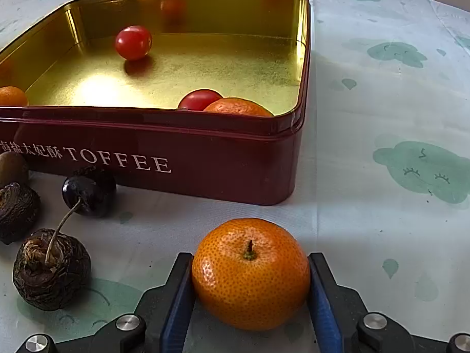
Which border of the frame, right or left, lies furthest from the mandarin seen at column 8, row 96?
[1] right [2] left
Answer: [1] right
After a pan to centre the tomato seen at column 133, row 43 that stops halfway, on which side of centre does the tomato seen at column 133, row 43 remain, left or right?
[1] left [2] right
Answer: [1] left
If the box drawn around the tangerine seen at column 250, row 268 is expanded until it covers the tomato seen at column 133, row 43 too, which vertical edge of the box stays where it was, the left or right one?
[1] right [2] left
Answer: [1] right
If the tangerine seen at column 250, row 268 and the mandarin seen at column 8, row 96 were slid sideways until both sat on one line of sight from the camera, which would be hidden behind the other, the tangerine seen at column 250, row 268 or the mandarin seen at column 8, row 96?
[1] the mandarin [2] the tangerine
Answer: [1] the mandarin
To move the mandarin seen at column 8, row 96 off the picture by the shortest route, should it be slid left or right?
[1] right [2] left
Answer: [2] left
